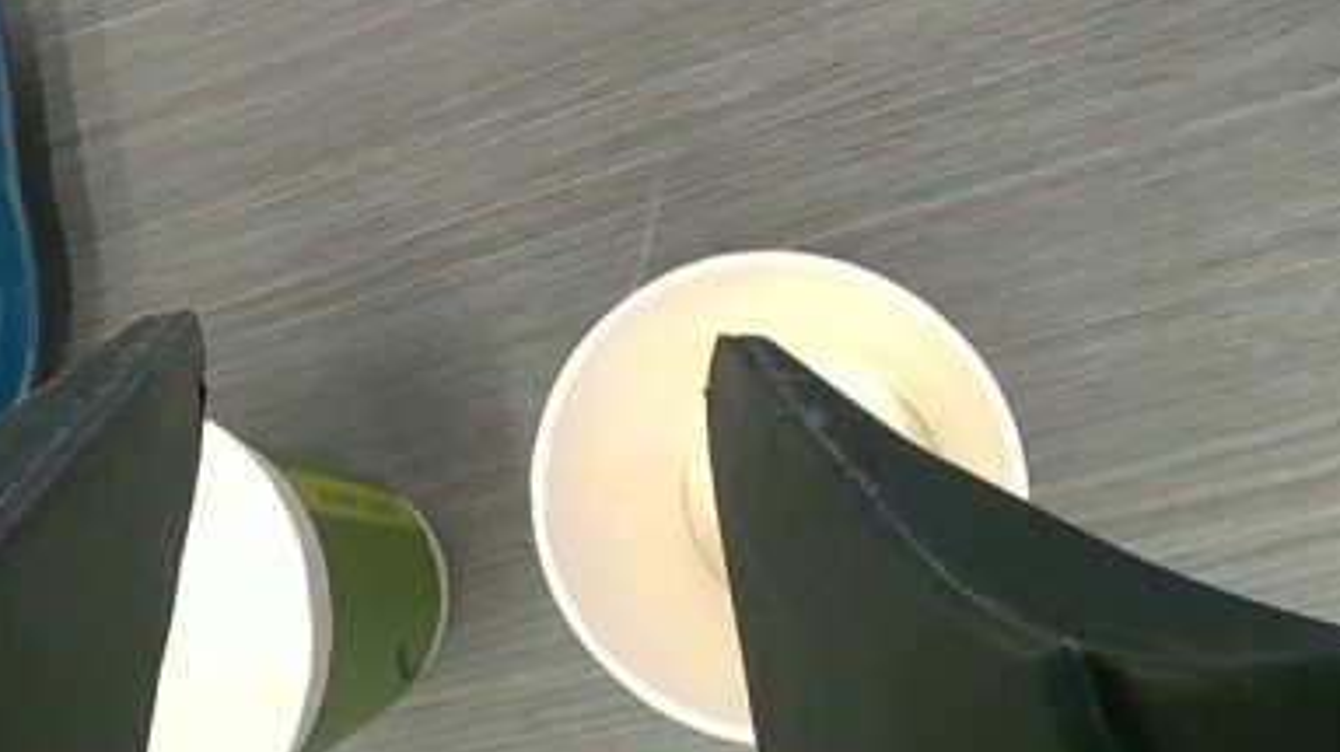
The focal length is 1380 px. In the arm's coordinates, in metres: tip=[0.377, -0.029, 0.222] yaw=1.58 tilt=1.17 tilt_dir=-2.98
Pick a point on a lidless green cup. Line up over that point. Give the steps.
Lidless green cup: at (309, 603)
Going straight down, the gripper lands at: (683, 462)
Offset right in the picture ≈ -0.064 m
Offset up in the picture ≈ -0.026 m
Picture right, in the arm's axes = (cos(yaw), sin(yaw)) = (cos(1.58), sin(1.58)) = (-0.009, 1.000)
Picture up, in the arm's axes = (-sin(yaw), cos(yaw)) = (-1.000, -0.009)
Move = offset right × picture right + offset up × picture up = -0.064 × (-0.009, 1.000) + (-0.026) × (-1.000, -0.009) = (0.027, -0.064) m
Target = tip + move = (0.377, -0.029) + (0.027, -0.064) = (0.404, -0.093) m
Distance to move = √(0.027² + (-0.064)²) = 0.069 m
Lined up already (within 0.02 m)? 0.069 ≥ 0.02, so no
